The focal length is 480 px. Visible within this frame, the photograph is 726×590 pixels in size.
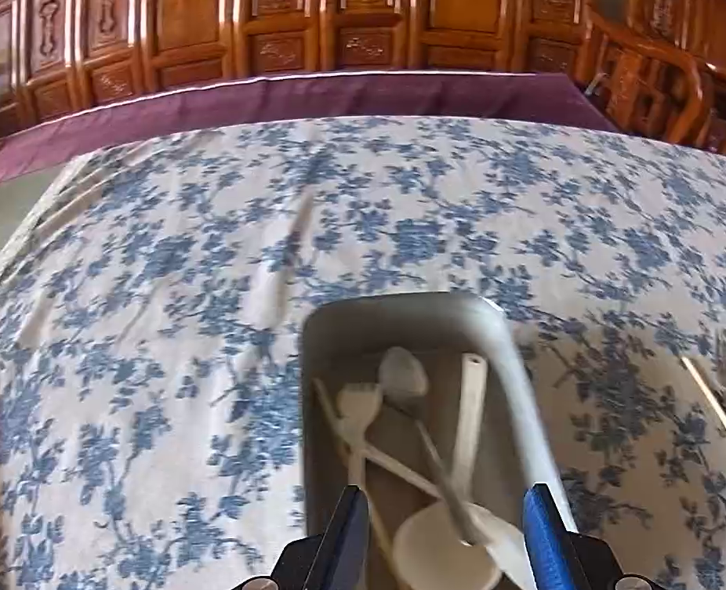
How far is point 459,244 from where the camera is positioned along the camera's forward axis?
41.8cm

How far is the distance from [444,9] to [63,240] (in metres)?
1.034

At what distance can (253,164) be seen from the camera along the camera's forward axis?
538 millimetres

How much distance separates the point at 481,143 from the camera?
0.566 meters

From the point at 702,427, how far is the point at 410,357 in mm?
218

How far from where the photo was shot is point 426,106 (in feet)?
3.057

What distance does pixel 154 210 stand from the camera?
484 millimetres

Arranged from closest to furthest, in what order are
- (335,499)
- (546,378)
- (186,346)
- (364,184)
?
(335,499)
(546,378)
(186,346)
(364,184)

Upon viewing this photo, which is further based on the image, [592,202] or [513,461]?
[592,202]

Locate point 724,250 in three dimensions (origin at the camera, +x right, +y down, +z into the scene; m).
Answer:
(0.394, -0.068, 0.427)

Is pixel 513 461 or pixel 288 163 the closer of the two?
pixel 513 461

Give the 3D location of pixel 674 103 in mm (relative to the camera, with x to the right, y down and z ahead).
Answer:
(579, -409, 752)

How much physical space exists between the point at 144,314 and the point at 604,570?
1.236ft

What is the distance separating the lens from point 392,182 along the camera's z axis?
495 millimetres

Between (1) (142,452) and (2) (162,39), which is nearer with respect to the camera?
(1) (142,452)

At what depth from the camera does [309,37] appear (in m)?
1.113

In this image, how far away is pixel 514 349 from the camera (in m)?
0.260

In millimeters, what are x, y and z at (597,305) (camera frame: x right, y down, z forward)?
(189, 4, 361)

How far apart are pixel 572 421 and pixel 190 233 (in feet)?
1.225

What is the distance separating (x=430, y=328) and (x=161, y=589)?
0.759 feet

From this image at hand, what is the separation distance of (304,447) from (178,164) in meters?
0.450

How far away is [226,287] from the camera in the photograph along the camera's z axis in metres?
0.387

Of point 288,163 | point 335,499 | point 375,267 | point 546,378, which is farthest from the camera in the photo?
point 288,163
